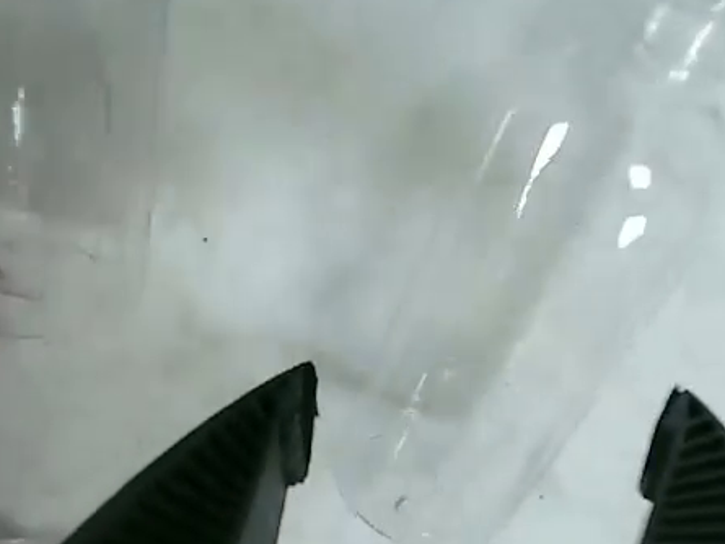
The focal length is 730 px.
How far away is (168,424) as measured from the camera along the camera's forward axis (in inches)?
7.36

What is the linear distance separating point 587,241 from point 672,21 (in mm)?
43

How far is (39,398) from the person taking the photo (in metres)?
0.186

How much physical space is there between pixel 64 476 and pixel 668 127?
17.2cm

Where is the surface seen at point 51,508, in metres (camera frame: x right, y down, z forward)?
(-0.087, 0.067, 0.205)

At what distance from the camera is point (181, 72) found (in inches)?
5.60

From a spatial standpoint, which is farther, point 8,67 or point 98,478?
point 98,478

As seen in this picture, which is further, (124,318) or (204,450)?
(124,318)

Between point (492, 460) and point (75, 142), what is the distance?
120mm

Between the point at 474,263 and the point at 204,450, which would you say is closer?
the point at 204,450

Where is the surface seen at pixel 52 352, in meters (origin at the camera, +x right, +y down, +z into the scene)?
(-0.075, 0.020, 0.179)

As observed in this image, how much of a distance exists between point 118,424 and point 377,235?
8.7 cm

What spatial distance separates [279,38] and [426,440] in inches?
3.94

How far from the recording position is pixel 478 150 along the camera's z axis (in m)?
0.144

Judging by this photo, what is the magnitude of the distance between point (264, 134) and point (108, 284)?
0.053 meters

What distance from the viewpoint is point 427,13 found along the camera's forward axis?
133mm

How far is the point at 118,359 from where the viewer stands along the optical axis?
17.8cm

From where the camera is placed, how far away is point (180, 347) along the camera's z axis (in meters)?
0.175

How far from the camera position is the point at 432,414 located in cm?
17.7

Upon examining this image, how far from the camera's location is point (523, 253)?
0.505 ft

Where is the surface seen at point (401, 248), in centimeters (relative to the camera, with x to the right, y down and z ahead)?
(0.8, -0.5, 15.6)
